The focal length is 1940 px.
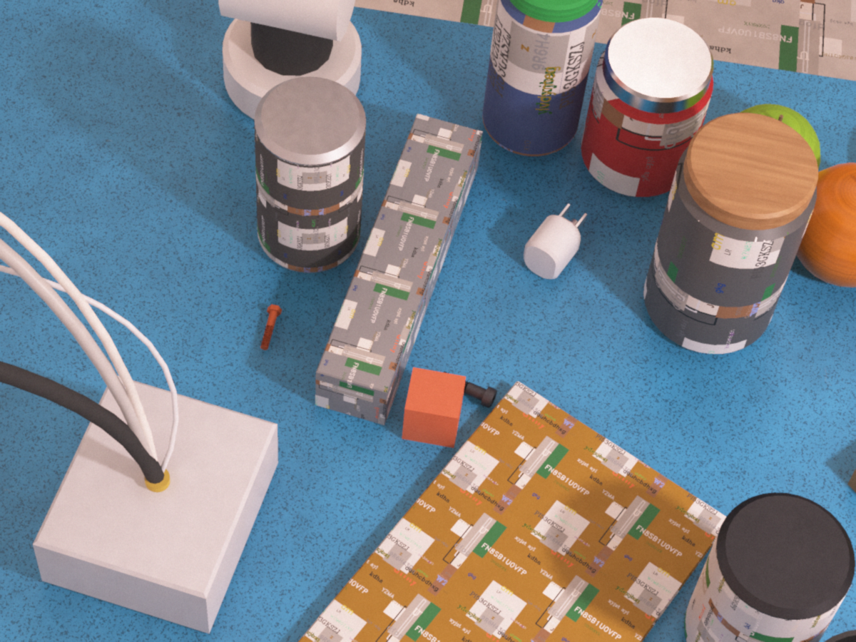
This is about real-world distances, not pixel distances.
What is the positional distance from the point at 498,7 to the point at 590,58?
72 mm

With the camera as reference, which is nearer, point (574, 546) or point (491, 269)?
point (574, 546)

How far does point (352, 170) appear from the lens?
1160 mm

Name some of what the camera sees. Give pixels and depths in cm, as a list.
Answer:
- plug (553, 245): 121.9 cm
- can (772, 573): 101.9 cm

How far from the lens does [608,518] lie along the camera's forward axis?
3.746ft

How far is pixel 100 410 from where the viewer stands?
1.039 metres

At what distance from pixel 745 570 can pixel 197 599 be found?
29.6 centimetres

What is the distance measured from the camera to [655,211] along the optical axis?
4.189 ft

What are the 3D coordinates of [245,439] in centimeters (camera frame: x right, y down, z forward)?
(-10.4, 6.7, 111.0)

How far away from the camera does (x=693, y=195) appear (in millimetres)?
1113

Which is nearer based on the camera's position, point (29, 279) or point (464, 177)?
point (29, 279)

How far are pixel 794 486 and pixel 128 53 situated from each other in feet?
1.742

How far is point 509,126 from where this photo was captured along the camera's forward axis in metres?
1.269

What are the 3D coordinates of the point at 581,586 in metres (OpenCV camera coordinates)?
(0.088, 0.153, 1.117)

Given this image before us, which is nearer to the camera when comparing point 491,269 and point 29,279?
point 29,279

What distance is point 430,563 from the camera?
1120mm

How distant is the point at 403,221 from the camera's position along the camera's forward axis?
1.211 meters

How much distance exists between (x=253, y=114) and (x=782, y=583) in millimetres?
490
